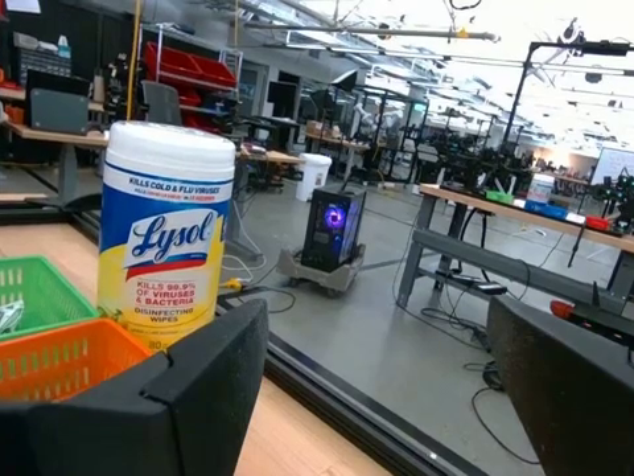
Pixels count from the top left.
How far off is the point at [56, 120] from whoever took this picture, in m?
2.117 m
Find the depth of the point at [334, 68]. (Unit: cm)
506.1 cm
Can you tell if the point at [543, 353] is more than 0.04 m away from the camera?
yes
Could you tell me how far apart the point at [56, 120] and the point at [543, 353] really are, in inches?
98.0 in
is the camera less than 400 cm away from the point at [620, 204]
yes
